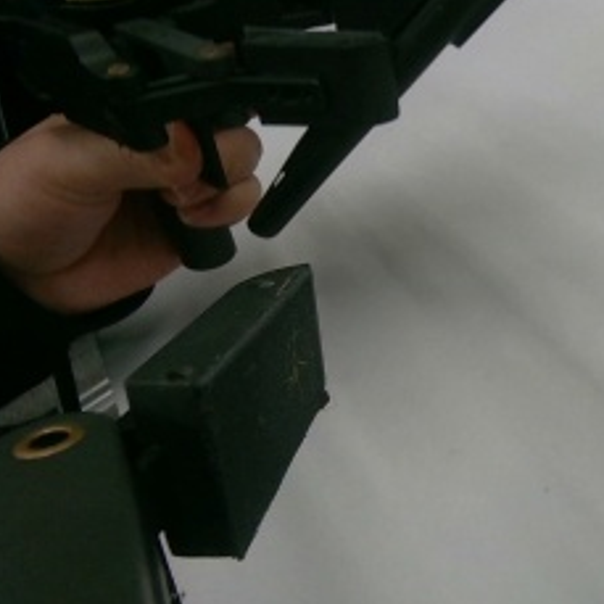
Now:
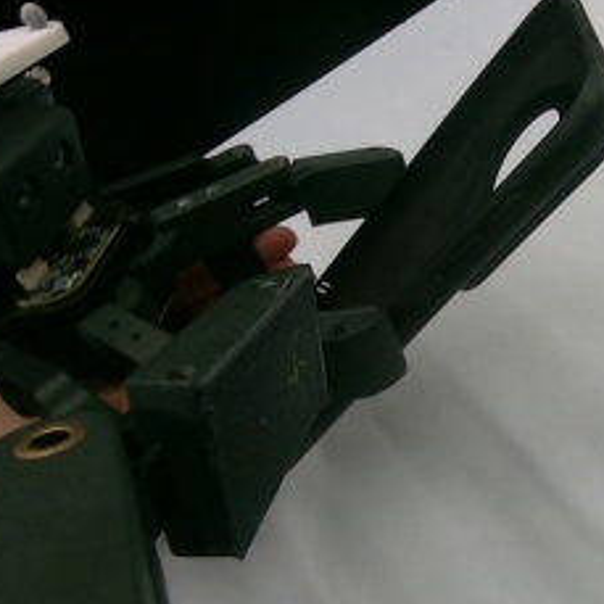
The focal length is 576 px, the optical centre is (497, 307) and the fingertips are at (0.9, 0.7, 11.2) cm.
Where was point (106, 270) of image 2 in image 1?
out of view
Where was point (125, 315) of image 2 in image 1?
[170, 29]
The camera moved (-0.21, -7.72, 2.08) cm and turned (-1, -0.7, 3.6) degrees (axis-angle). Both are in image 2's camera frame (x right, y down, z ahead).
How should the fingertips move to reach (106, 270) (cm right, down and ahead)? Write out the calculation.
Same point in image 1: out of view, so can't triangulate
Depth ≈ 16.2 cm
Right of the camera = (x - centre x) * depth / focal length = (106 - 497) * 16.2 / 576 = -11.0 cm
Down from the camera = (y - centre y) * depth / focal length = (270 - 307) * 16.2 / 576 = -1.0 cm
Offset = (right, down, depth) - fingertips = (-11.0, -1.0, 16.2) - (0.9, 0.7, 11.2) = (-11.9, -1.7, 5.0) cm
Between the fingers? no
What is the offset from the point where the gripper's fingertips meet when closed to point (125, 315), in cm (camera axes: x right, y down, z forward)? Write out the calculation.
Same point in image 1: (170, 29)
Lens distortion: small
Corrected for the turn = (170, 29) rotated by (1, 0.7, -3.6) degrees = (159, 39)
Shift in y = 39 - 315 = -276 px
Pixels from centre = 39 - 307 = -268 px
Depth = (focal length * move down - pixels from centre * move ahead) / shift = (576 * (-7.72) - (-268) * 2.08) / (-276) = (-4446.72 - (-557.44)) / (-276) = -3889.28 / (-276) = 14.1 cm
Right of the camera = (x - centre x) * depth / focal length = (125 - 497) * 14.1 / 576 = -9.1 cm
Down from the camera = (y - centre y) * depth / focal length = (315 - 307) * 14.1 / 576 = 0.2 cm
Offset = (right, down, depth) - fingertips = (-9.1, 0.2, 14.1) - (0.9, 0.7, 11.2) = (-10.0, -0.5, 2.9) cm
Between the fingers? no
